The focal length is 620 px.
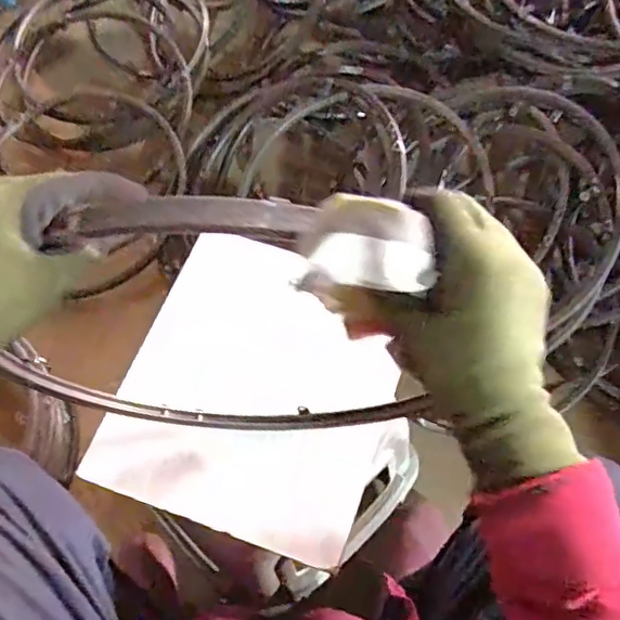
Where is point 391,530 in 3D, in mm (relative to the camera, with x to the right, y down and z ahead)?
(113, 303, 832)

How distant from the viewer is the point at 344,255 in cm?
28.2

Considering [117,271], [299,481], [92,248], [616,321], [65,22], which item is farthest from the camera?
[65,22]

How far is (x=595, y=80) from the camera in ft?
3.100

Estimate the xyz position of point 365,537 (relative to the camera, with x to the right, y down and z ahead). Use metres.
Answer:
(0.076, 0.307, 0.820)

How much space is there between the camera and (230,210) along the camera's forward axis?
28.9cm

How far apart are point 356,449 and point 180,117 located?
77.9 centimetres

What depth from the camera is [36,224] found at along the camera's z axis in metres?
0.300

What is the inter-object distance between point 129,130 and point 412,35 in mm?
602

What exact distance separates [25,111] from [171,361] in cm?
76.9

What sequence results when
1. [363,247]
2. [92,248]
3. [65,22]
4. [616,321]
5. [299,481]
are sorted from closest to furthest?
1. [363,247]
2. [92,248]
3. [299,481]
4. [616,321]
5. [65,22]

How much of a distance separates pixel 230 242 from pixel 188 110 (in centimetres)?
49.9

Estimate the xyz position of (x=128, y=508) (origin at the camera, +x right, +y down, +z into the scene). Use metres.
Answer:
(-0.266, 0.292, 0.900)

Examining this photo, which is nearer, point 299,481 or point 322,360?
point 299,481

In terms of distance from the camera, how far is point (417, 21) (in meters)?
1.273

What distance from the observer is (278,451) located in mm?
633

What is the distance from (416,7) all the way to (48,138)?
78.0 centimetres

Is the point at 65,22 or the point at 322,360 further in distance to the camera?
the point at 65,22

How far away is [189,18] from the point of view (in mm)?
1345

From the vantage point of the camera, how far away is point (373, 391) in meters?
0.719

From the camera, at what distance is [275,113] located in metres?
1.133

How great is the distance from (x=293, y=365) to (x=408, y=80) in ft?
2.732

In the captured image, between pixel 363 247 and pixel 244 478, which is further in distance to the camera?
pixel 244 478
